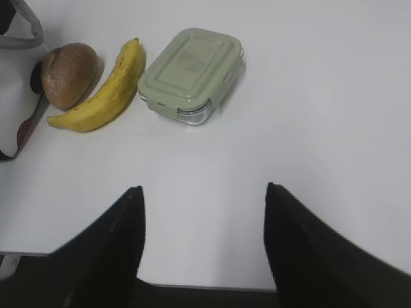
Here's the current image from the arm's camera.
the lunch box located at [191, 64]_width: 108 mm
